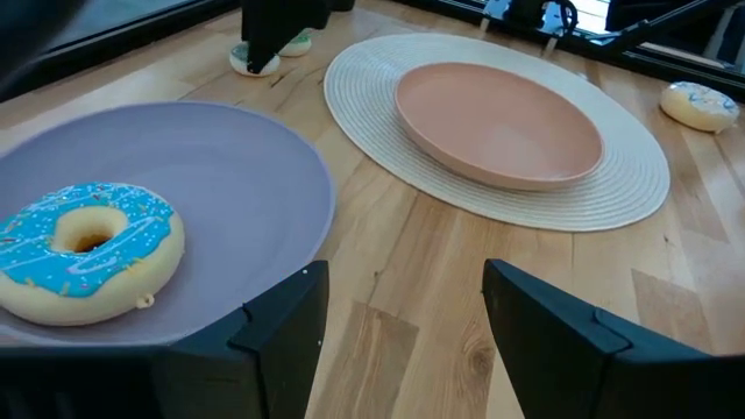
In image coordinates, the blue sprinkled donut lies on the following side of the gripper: left.
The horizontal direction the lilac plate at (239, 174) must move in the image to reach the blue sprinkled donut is left.
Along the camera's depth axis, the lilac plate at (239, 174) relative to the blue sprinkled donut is farther.
